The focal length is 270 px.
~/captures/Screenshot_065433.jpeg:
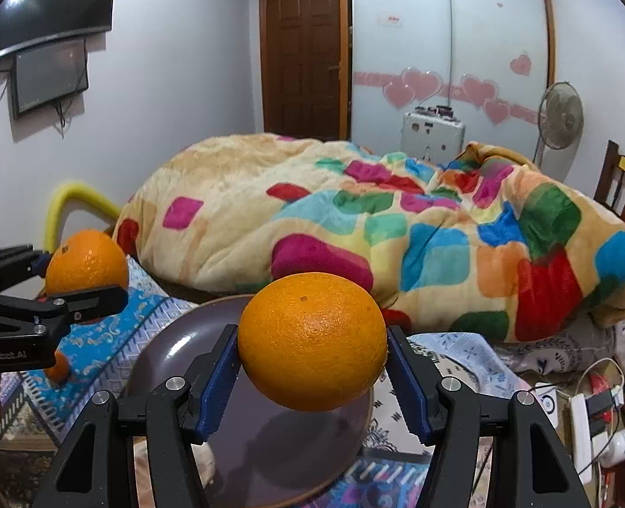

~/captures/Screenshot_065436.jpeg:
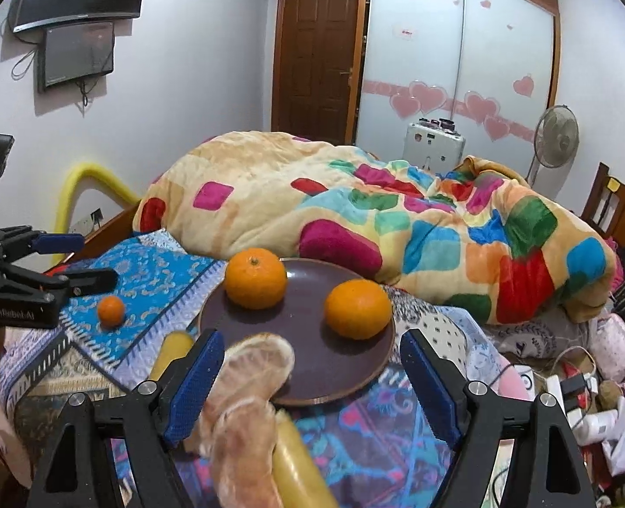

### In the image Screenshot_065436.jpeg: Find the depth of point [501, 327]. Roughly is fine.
It's 44 centimetres away.

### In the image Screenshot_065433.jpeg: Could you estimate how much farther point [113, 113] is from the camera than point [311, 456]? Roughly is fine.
By about 86 centimetres.

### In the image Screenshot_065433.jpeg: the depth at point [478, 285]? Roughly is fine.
Close to 36 centimetres.

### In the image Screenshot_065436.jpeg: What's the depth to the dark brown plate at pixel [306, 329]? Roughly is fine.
That's 27 centimetres.

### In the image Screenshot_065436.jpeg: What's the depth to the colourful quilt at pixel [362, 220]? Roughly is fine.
Estimated at 56 centimetres.

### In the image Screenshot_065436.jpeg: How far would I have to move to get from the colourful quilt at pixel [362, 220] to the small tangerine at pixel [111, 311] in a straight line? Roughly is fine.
About 48 centimetres, straight-line.

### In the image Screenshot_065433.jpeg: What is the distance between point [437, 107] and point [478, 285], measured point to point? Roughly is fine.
Close to 146 centimetres.

